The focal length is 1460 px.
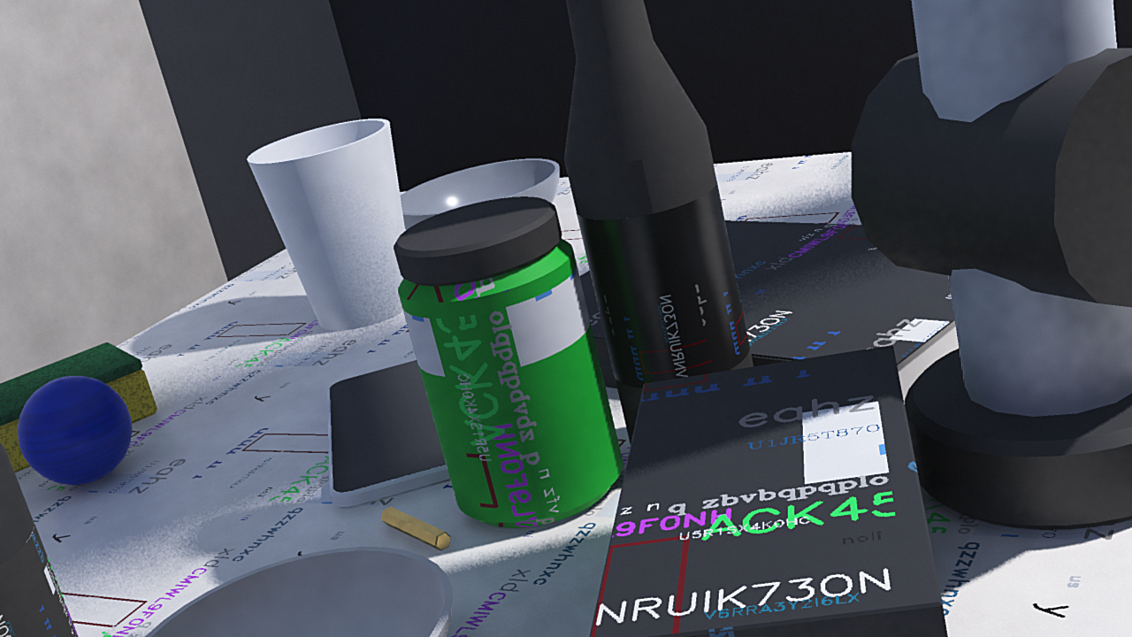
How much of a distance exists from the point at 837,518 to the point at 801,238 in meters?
0.39

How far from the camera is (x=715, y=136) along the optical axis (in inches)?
158.66

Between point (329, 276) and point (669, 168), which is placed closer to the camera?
point (669, 168)

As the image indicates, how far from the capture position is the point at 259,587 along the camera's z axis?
0.56 m

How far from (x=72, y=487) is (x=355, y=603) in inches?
11.16

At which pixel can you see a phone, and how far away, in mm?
(381, 437), 715 mm

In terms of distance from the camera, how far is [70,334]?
124.0cm

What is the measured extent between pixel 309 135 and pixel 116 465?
276 mm

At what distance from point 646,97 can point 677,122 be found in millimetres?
16

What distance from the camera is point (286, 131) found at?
461.9 cm

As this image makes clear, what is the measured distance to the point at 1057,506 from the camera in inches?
19.97

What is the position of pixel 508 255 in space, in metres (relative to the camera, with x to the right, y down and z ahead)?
(-0.022, -0.025, 0.569)

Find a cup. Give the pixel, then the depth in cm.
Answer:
(338, 218), 88.3 cm

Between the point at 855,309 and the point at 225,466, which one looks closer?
the point at 855,309

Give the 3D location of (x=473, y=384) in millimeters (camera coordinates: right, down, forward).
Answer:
(-37, 26, 582)

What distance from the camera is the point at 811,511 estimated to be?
43.5cm

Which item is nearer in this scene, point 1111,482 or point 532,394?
point 1111,482

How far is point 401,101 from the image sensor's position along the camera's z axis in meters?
4.71

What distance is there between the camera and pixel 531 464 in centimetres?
59.2
